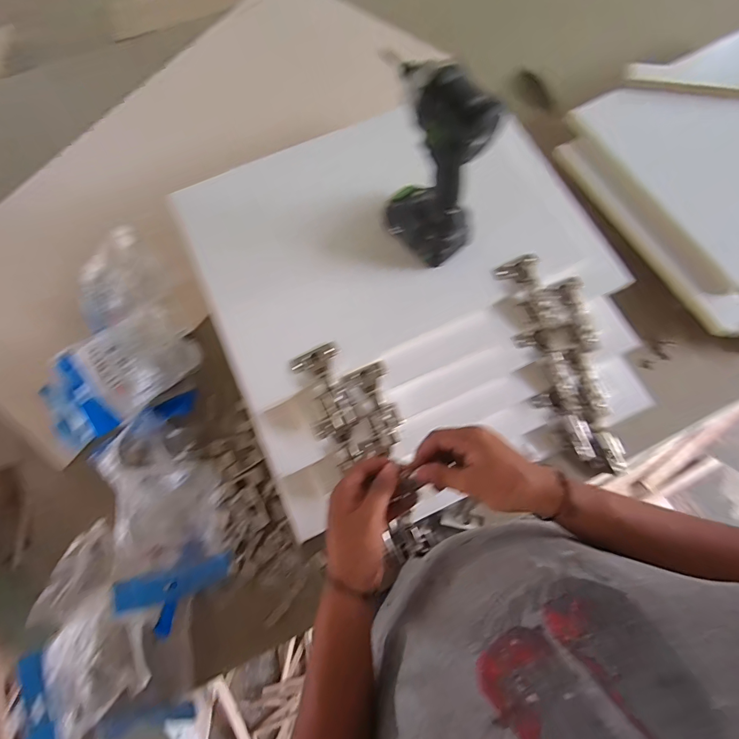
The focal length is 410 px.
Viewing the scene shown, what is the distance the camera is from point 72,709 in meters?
0.501

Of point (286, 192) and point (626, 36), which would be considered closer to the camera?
point (286, 192)

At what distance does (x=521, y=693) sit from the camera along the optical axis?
0.218 m

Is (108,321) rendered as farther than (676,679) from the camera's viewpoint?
Yes

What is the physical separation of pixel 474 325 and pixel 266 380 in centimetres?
31.2

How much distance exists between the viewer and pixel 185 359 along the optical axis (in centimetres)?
61.2

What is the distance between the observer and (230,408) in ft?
2.126

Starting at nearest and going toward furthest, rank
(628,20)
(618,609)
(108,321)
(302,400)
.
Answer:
1. (618,609)
2. (302,400)
3. (108,321)
4. (628,20)

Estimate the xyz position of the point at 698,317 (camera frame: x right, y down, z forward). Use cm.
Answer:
(52.5, -8.3, 65.6)

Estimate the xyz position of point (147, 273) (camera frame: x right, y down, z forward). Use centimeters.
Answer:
(-36.8, -15.9, 67.9)

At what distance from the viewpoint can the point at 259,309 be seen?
24.26 inches

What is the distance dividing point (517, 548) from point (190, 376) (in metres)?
0.507

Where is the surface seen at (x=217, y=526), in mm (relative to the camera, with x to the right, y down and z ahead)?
(-216, 224, 584)

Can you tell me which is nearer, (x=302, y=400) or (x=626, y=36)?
(x=302, y=400)

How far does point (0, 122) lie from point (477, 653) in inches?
59.97

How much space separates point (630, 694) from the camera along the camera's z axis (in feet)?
0.651

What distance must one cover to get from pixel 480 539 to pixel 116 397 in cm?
51.6

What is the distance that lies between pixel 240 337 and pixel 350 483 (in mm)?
298

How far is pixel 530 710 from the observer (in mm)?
207

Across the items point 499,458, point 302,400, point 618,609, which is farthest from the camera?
point 302,400

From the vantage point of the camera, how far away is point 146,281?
2.225ft

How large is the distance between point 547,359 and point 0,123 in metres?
1.426

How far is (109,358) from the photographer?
22.84 inches
